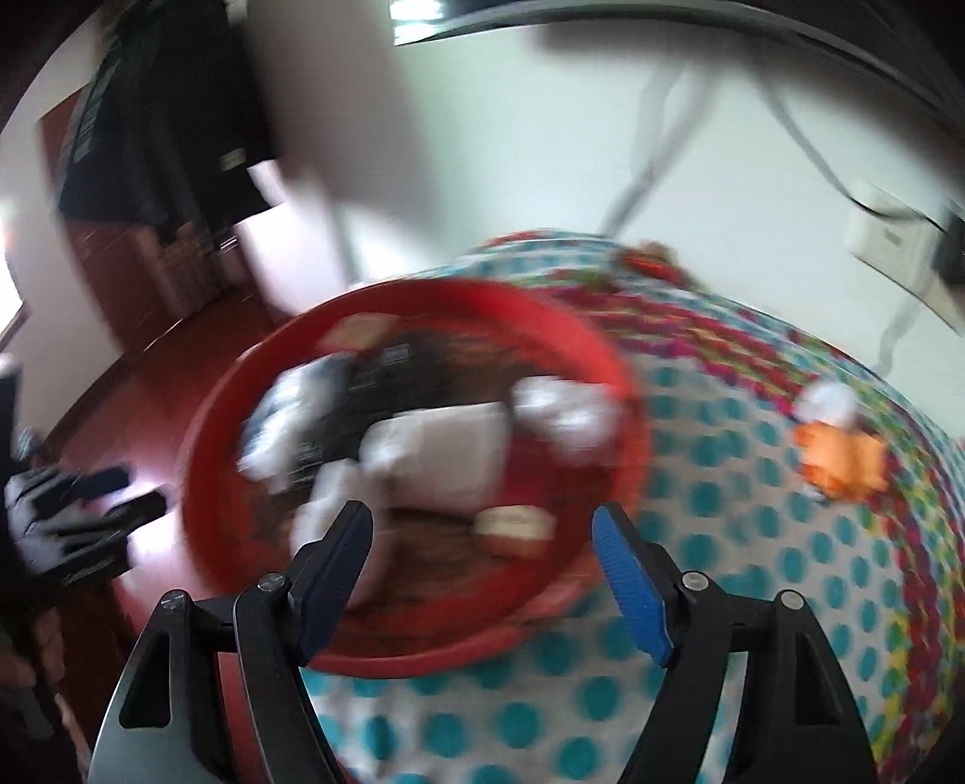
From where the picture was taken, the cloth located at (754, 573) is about 15.7 centimetres away.
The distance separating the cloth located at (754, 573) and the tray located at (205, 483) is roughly 37.1 centimetres.
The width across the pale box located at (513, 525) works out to 3.8 centimetres.
